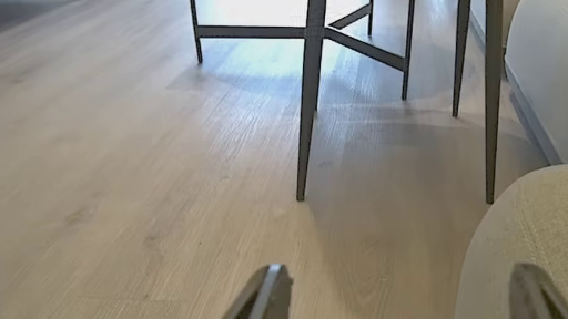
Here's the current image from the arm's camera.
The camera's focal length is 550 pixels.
Operator: Is the surface at column 403, row 188 less than 60 cm away from where the picture was taken?
Robot: No.
Operator: The surface at column 284, row 195: less than 300 cm from camera?
Robot: Yes.
Operator: Compare the depth of the surface at column 27, row 167 and the surface at column 277, row 208. Which is farther?
Robot: surface at column 27, row 167
Operator: is the camera less than 40 cm away from the surface at column 220, row 291
Robot: No.
Operator: What is the distance between the camera and the surface at column 565, row 23? Report lengths in cm.
Robot: 108.2
